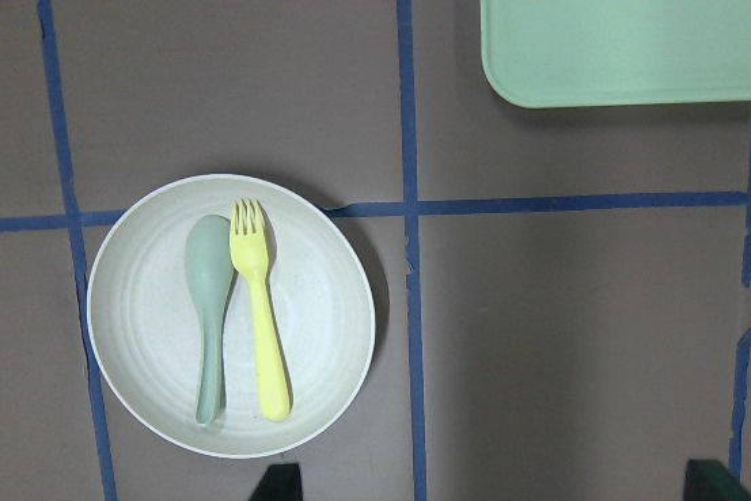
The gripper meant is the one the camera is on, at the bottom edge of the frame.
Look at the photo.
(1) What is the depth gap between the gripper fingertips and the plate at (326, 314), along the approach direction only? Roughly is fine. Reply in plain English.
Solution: 30 centimetres ahead.
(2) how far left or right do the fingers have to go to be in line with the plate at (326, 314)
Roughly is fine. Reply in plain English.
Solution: My estimate is 11 centimetres left.
